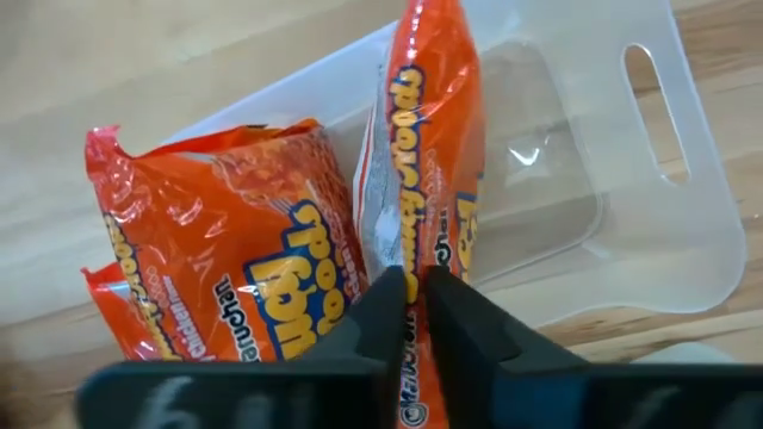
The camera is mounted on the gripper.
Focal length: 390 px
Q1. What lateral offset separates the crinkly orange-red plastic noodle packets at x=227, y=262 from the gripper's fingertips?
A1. left: 6.1 centimetres

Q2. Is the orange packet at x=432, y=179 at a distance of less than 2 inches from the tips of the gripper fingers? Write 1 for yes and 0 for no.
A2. 1

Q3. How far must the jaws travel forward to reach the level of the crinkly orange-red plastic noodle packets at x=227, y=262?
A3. 1.7 centimetres

